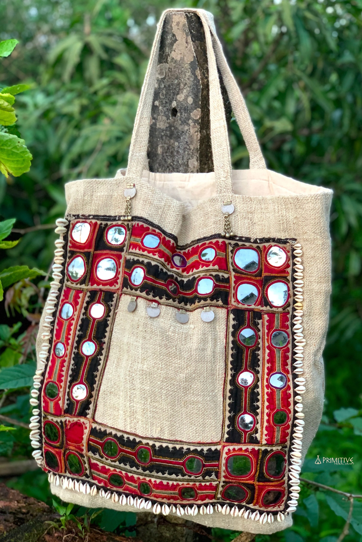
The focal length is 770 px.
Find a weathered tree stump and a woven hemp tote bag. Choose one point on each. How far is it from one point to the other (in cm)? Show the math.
Weathered tree stump: at (182, 100), depth ~ 113.7 cm
Woven hemp tote bag: at (186, 332), depth ~ 101.1 cm
Gap across the image ~ 33.5 cm
Depth gap = 113.7 - 101.1 = 12.6 cm
Distance = sqrt(gap across the image**2 + depth gap**2) = sqrt(33.5**2 + 12.6**2) = 35.8 cm
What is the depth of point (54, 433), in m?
1.024
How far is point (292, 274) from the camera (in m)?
1.020
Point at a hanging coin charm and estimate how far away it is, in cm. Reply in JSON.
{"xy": [128, 197], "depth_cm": 103.1}
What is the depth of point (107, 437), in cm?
99.2
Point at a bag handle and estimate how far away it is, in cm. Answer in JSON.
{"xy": [215, 112], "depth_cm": 106.9}
